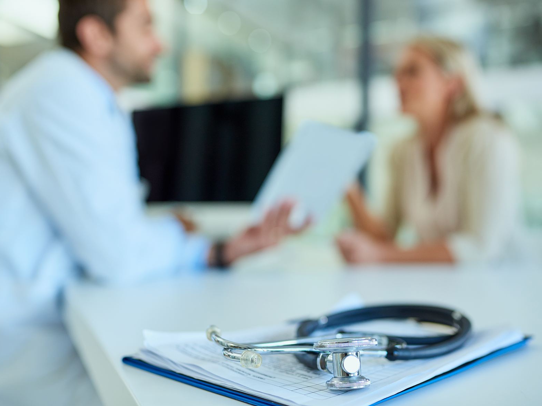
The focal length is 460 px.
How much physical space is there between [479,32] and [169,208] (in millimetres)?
1953

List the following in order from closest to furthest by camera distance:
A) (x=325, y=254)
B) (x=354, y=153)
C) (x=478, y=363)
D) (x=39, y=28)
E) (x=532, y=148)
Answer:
1. (x=478, y=363)
2. (x=354, y=153)
3. (x=325, y=254)
4. (x=532, y=148)
5. (x=39, y=28)

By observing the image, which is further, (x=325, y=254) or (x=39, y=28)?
(x=39, y=28)

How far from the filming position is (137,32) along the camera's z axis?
1.24 meters

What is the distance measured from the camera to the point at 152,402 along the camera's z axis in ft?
1.13

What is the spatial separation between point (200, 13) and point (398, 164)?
6.33 feet

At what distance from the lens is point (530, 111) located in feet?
7.95

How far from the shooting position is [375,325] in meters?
0.55

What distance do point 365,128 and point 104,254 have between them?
196 cm

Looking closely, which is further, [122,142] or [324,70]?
[324,70]

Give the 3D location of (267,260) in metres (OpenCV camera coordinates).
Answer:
(-0.01, 0.19, 1.55)

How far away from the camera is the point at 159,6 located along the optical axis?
10.0 feet

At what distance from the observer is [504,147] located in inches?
56.7

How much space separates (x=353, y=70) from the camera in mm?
2652

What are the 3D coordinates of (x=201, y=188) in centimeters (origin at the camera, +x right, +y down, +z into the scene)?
(-25, -5, 163)

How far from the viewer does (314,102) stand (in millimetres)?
2740

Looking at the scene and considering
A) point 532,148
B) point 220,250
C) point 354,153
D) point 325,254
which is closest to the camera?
point 354,153

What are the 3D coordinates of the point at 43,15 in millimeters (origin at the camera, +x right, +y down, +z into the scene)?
(-1438, -1187, 2916)

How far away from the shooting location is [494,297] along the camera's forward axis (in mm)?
737

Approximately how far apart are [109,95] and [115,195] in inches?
11.4

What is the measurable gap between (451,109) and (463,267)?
2.31 feet

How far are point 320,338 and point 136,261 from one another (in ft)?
2.09

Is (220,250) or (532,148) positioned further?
(532,148)
